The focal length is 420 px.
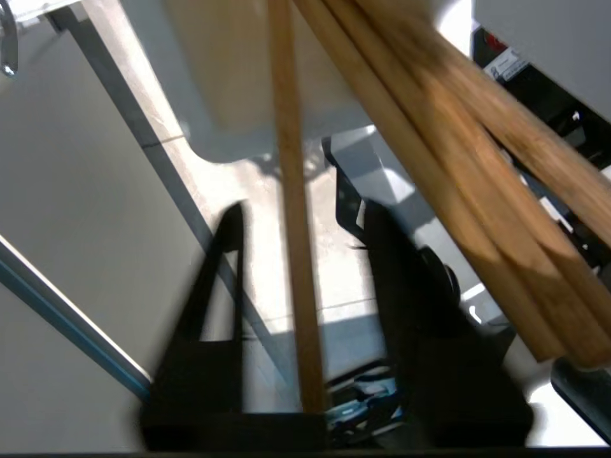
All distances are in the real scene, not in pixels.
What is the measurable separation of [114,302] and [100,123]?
251 millimetres

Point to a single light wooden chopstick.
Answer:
[296, 254]

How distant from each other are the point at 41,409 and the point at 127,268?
0.212m

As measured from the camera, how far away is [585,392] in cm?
28.8

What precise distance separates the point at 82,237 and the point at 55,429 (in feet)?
0.653

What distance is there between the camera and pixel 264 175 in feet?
2.855

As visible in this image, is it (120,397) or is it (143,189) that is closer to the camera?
(120,397)

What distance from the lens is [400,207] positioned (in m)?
0.598

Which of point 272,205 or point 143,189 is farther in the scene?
point 272,205

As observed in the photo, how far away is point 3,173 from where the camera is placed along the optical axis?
1.193ft

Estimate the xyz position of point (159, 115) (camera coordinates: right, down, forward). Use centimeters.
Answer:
(-26.8, -20.7, 72.9)

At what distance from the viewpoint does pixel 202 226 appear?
86.5 centimetres

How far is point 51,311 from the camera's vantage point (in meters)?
0.374

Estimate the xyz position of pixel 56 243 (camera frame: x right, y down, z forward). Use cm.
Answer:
(-26.0, 1.5, 40.5)

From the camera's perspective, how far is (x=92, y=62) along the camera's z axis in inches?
22.59

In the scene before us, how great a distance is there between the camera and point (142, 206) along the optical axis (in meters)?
0.599

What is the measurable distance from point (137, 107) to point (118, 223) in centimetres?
25.7

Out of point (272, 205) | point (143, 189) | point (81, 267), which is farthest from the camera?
point (272, 205)
